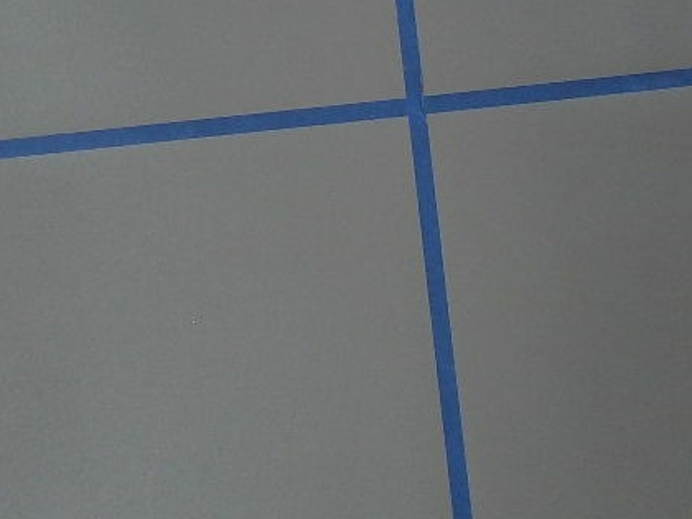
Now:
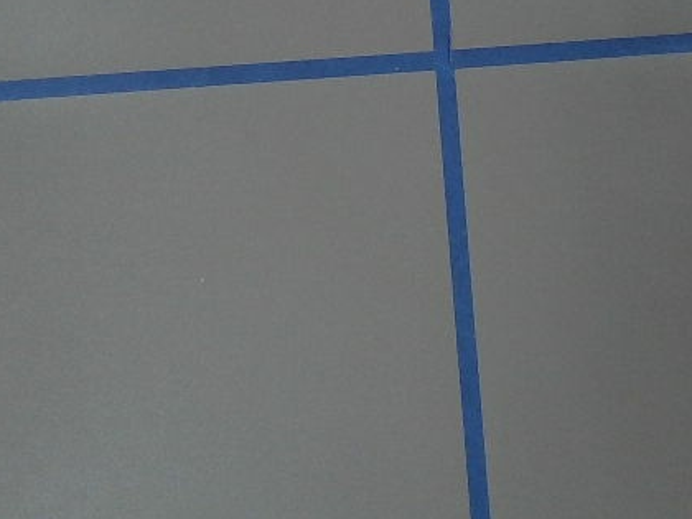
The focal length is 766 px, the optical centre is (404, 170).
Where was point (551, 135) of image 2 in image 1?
[520, 174]
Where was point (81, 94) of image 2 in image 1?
[75, 150]
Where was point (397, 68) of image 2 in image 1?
[372, 115]
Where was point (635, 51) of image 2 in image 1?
[596, 92]
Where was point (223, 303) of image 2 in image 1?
[213, 344]
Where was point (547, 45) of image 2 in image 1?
[513, 88]
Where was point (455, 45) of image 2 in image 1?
[426, 92]
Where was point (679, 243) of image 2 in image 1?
[646, 272]
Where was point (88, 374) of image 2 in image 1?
[86, 416]
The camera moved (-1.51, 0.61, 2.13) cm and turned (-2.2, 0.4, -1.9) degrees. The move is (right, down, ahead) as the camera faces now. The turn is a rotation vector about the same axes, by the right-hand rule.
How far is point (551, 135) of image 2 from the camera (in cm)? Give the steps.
Match in image 1: (520, 174)
Lens distortion: small
With the camera's turn undone = (520, 174) rotated by (2.2, -0.4, 1.9) degrees = (515, 148)
Parallax in x = 515 − 551 = -36 px
Pixels from centre = 515 − 404 = 111 px
Depth = (focal length × move right − pixels from centre × move ahead) ÷ parallax = (766 × (-1.51) − 111 × 2.13) ÷ (-36) = (-1156.66 − 236.43) ÷ (-36) = -1393.09 ÷ (-36) = 38.7 cm
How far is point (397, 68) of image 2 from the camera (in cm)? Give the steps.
Match in image 1: (372, 115)
Lens distortion: small
With the camera's turn undone = (372, 115) rotated by (2.2, -0.4, 1.9) degrees = (369, 84)
Parallax in x = 369 − 397 = -28 px
Pixels from centre = 369 − 404 = -35 px
Depth = (focal length × move right − pixels from centre × move ahead) ÷ parallax = (766 × (-1.51) − (-35) × 2.13) ÷ (-28) = (-1156.66 − (-74.55)) ÷ (-28) = -1082.11 ÷ (-28) = 38.6 cm
